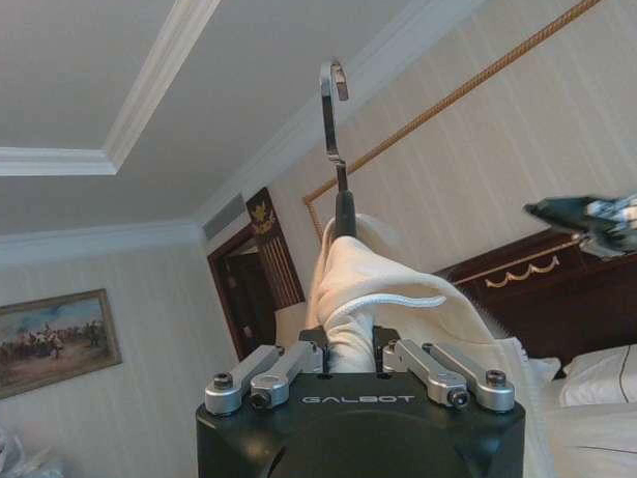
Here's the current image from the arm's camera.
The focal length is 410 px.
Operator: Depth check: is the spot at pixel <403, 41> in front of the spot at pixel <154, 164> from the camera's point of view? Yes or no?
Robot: Yes.
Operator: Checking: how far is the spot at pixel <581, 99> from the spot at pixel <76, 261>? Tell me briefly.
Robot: Roughly 3.46 m in a straight line.
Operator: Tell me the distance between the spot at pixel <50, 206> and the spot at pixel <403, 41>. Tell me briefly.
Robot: Around 2.49 m.
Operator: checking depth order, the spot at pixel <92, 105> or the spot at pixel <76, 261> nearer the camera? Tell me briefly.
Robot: That's the spot at pixel <92, 105>.
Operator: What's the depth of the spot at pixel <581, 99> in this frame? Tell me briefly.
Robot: It's 1.65 m away.
